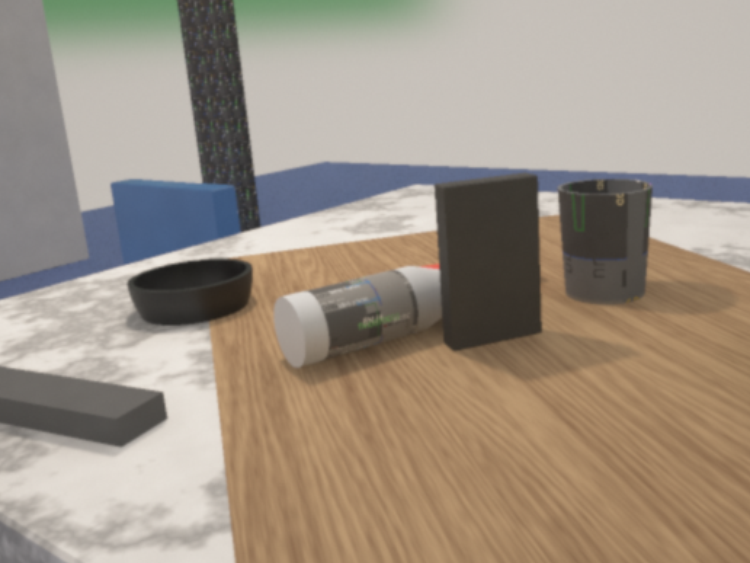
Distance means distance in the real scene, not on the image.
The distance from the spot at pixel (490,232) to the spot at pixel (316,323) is 115 millimetres.
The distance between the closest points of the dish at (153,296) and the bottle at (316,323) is 92 millimetres.
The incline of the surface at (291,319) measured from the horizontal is 88°.
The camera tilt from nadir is 74°.
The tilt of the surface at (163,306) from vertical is 11°.
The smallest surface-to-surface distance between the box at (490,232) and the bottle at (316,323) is 13 millimetres.
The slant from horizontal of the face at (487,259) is 90°.
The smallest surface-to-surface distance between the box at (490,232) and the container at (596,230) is 55 millimetres.
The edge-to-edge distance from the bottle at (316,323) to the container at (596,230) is 74 millimetres.
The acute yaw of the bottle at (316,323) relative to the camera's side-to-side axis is 31°.
